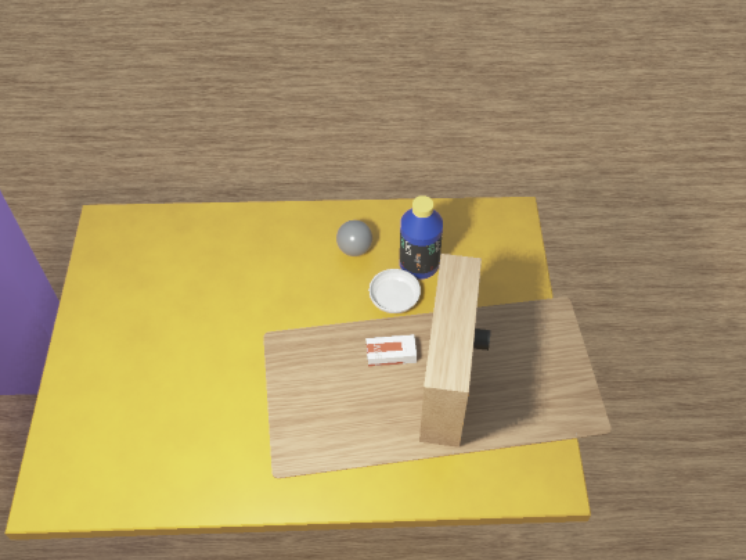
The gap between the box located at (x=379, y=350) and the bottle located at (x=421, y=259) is 11cm.
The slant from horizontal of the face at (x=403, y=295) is 0 deg.
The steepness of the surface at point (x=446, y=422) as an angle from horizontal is 90 deg.
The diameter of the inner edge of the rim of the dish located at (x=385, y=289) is 7cm.
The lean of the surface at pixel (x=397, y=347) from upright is 90 deg.
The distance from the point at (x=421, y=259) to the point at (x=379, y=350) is 15cm.
